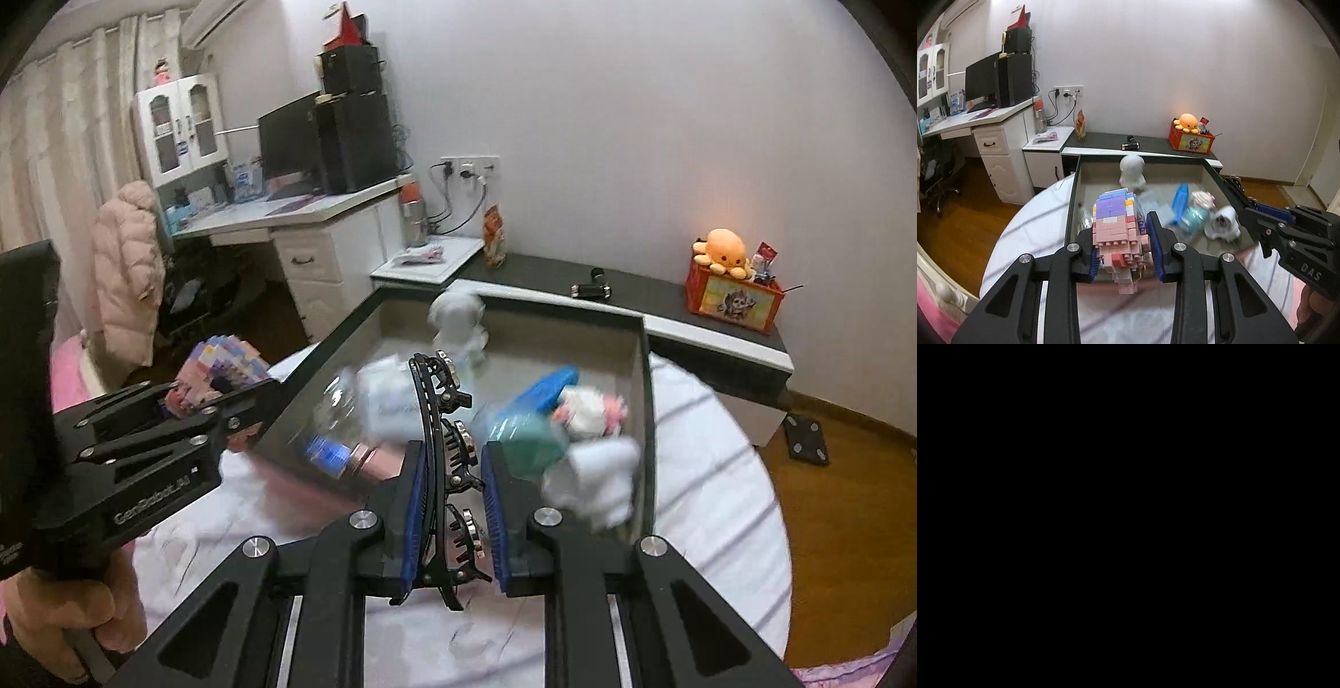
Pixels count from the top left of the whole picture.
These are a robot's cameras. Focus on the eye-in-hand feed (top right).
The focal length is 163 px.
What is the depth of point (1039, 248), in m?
0.198
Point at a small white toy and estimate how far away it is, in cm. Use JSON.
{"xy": [1223, 222], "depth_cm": 22.4}
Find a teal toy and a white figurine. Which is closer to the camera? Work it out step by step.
Teal toy: at (1196, 215), depth ≈ 21.5 cm
White figurine: at (1133, 171), depth ≈ 28.9 cm
Depths: 21.5 < 28.9
Closer: teal toy
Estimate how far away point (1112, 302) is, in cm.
15.4
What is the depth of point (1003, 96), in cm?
77.2
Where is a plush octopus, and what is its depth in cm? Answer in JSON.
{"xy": [1189, 123], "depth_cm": 106.9}
